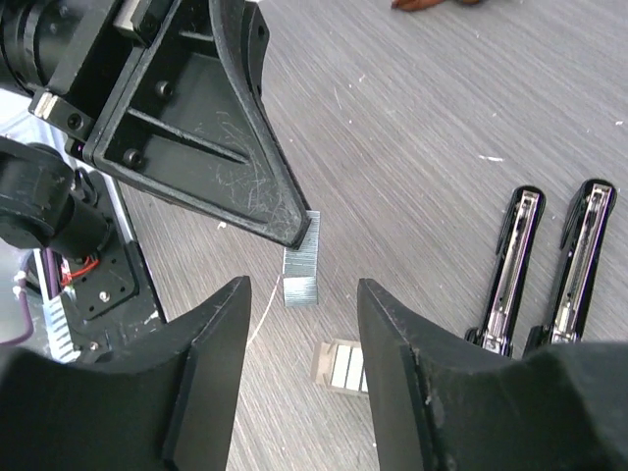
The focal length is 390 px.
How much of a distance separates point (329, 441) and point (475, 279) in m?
0.190

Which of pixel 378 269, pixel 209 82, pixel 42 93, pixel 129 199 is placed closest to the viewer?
pixel 42 93

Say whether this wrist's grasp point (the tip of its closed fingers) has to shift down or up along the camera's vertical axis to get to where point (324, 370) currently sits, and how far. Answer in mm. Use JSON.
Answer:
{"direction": "down", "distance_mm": 97}

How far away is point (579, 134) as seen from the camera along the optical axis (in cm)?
37.7

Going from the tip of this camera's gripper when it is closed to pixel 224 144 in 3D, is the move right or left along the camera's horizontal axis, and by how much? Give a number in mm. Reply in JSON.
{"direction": "left", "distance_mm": 30}

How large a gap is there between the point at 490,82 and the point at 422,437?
45.4 centimetres

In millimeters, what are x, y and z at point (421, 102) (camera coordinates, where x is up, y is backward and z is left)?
(157, -438, -128)

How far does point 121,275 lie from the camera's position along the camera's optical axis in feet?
1.401

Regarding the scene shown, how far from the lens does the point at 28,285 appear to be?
464mm

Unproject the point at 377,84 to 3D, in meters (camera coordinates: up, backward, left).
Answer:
(0.187, -0.464, -0.083)

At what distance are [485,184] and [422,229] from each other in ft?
0.254

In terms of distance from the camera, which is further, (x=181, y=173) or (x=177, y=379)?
(x=181, y=173)

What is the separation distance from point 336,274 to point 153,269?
0.683ft

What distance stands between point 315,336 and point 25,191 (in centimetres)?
29.0

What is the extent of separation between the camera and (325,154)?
17.33 inches

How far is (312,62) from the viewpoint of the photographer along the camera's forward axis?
1.655ft

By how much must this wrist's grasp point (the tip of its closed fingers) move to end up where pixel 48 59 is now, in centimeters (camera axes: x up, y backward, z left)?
(9.4, -1.1, 10.7)

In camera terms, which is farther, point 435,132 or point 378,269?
point 435,132

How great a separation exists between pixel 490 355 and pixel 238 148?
0.109 metres

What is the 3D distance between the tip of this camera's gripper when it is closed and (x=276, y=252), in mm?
257

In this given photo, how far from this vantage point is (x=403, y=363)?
7.9 cm

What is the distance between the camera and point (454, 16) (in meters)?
0.478

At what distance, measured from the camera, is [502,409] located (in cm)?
4.6

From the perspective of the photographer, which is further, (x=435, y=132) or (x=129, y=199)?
(x=129, y=199)

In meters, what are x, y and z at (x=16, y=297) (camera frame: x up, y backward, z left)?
(-0.069, -0.455, 0.349)

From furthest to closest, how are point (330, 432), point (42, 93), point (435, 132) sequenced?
point (435, 132) > point (330, 432) > point (42, 93)

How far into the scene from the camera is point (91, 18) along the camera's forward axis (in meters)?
0.139
